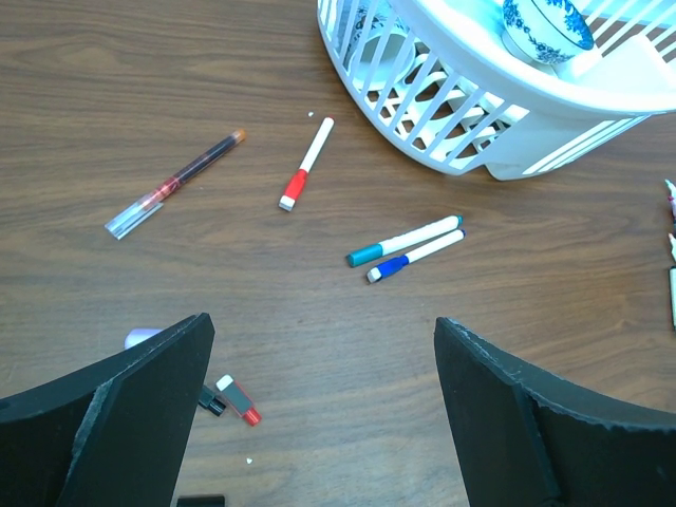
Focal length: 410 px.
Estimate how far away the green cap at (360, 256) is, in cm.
36.4
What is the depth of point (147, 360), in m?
0.098
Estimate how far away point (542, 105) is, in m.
0.286
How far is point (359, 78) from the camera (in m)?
0.396
